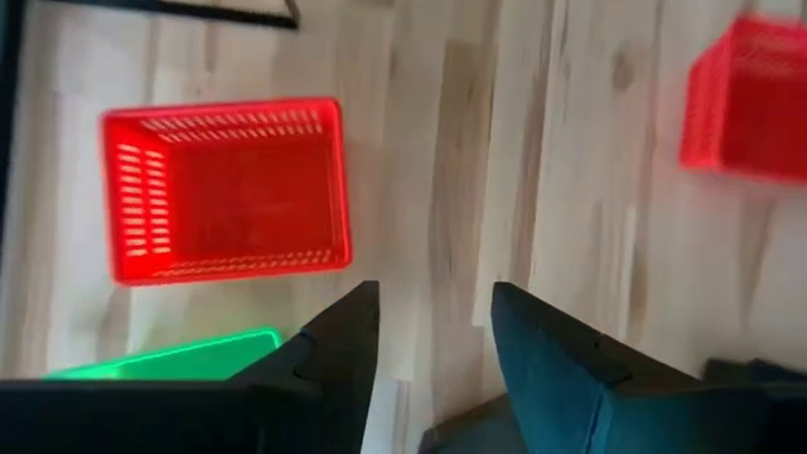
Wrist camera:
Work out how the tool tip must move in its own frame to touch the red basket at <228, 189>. 14.8 cm to the left; 2.2 cm down; 21.0 cm forward
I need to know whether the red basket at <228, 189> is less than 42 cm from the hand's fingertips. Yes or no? yes
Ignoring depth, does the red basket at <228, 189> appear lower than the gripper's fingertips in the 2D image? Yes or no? no
